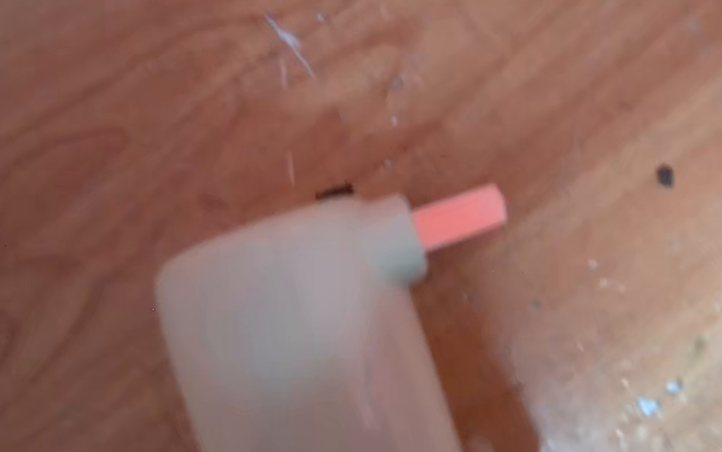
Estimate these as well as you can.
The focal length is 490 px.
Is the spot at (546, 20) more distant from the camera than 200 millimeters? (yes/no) No
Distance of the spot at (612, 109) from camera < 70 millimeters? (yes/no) No
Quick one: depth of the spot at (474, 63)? About 94 millimeters.
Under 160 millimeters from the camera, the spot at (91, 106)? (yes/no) Yes
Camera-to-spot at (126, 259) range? 92 millimeters from the camera.
